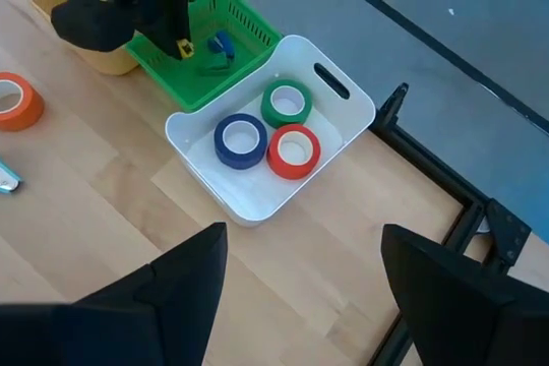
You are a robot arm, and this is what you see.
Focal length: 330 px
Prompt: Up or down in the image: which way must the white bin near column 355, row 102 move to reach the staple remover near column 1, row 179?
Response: down

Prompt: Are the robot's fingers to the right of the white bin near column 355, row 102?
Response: nope

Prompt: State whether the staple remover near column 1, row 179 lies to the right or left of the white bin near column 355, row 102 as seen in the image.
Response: left

